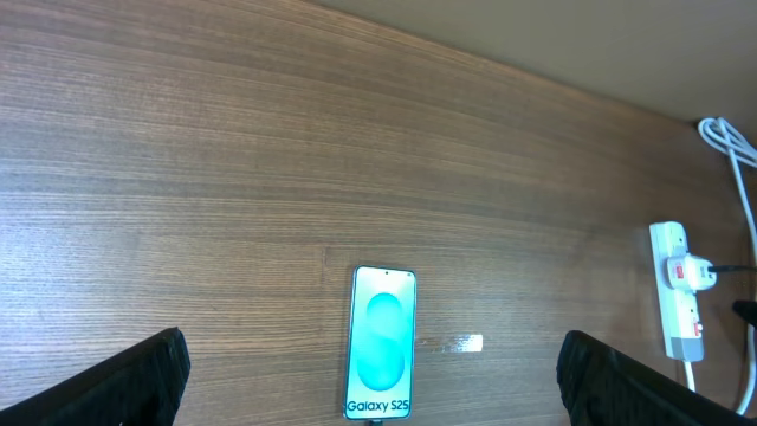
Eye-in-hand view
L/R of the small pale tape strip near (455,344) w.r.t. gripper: Right
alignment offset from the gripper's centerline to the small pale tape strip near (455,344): Right: 85 mm; down: 244 mm
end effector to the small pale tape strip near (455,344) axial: 246 mm
